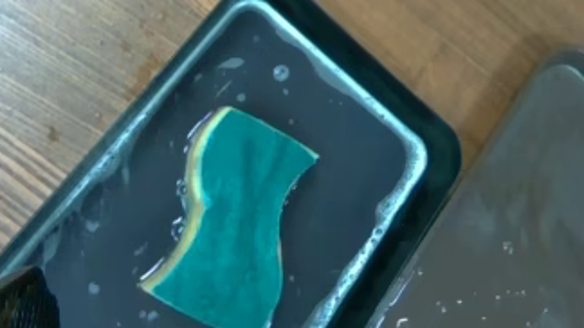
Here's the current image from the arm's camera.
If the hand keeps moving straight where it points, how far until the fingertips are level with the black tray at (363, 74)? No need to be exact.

Around 0.29 m.

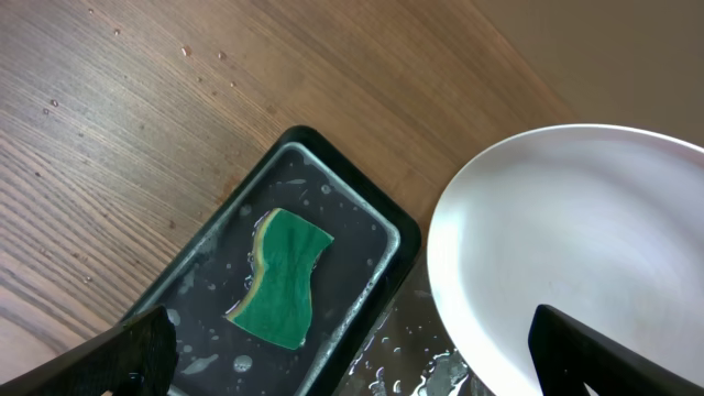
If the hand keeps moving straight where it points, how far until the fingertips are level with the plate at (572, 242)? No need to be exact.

Around 0.10 m.

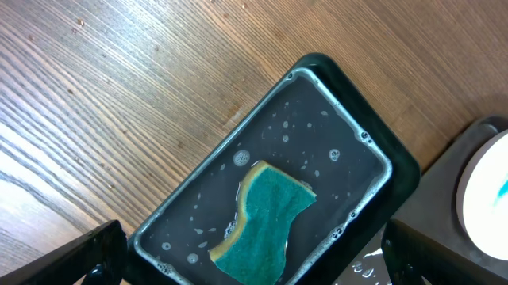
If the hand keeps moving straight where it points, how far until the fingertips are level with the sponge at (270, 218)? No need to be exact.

Around 0.12 m.

